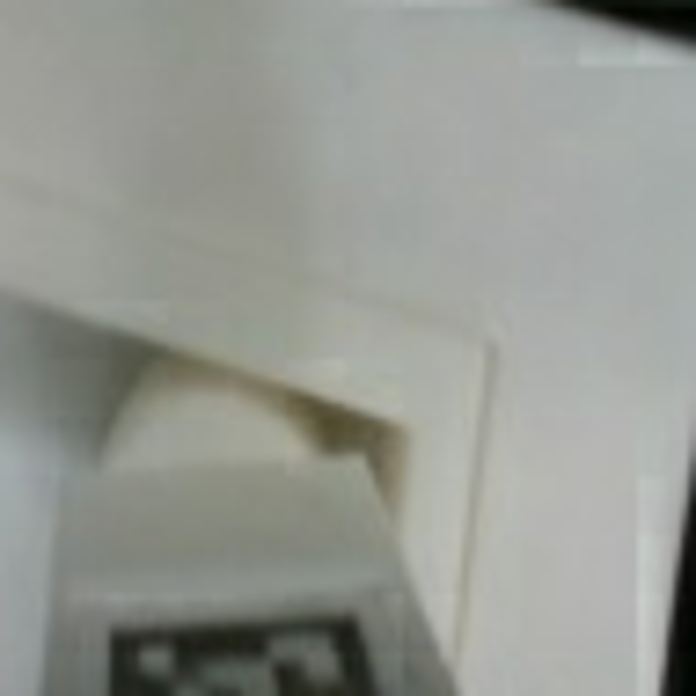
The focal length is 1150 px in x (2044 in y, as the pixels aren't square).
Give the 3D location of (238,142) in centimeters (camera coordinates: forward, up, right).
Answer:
(12.1, 1.2, -1.1)

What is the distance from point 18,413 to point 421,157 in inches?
2.30

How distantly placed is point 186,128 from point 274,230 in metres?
0.011

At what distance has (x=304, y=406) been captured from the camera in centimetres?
12.7

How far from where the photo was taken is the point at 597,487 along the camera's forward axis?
12.8 centimetres

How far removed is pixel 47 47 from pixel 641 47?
0.062 metres

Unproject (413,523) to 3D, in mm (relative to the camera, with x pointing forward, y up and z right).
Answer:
(126, -11, 7)

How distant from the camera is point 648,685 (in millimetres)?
131

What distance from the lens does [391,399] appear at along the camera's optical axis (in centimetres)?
12.5

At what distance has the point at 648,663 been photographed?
131mm

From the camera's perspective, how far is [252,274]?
0.123 metres

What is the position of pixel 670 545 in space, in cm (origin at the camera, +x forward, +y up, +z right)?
(12.9, -1.2, 3.4)

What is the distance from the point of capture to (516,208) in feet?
0.407

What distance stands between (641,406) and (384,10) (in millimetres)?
36

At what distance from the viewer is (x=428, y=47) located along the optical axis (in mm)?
122

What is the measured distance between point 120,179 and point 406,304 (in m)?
0.031

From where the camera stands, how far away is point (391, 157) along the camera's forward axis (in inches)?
4.83
